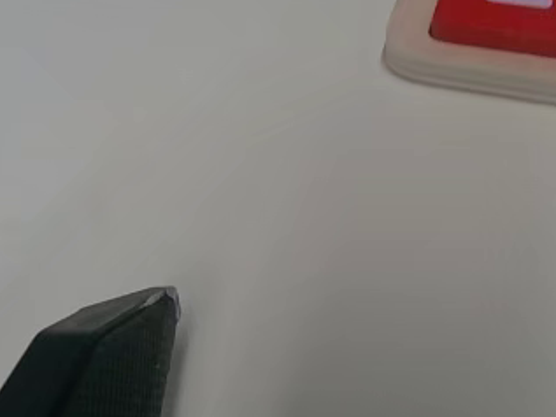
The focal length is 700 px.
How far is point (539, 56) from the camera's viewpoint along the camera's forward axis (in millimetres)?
126

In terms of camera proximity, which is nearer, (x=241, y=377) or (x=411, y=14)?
(x=241, y=377)

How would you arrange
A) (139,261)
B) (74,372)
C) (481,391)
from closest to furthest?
(74,372) < (481,391) < (139,261)

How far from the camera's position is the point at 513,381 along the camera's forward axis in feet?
0.321

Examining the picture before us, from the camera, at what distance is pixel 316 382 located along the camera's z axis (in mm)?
103

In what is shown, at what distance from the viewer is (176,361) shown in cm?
10.9

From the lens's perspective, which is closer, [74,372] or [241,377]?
[74,372]

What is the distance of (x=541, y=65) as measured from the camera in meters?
0.125

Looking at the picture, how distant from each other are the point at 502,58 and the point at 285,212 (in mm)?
50

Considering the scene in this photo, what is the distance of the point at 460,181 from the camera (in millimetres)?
121

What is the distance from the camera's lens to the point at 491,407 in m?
0.096

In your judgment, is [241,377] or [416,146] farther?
[416,146]

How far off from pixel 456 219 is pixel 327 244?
2.3cm

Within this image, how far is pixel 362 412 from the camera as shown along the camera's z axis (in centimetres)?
9.9

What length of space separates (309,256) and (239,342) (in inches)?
0.74

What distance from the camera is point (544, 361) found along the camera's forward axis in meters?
0.099

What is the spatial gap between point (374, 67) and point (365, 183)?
0.100 feet

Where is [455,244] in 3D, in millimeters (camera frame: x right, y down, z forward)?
(30, 6, 113)

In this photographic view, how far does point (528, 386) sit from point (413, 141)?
0.051 meters

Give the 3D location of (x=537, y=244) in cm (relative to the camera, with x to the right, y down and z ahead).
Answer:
(4.3, 0.6, 11.1)

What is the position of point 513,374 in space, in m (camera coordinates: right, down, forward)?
(0.035, 0.025, 0.098)

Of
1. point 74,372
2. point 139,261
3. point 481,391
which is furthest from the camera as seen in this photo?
point 139,261
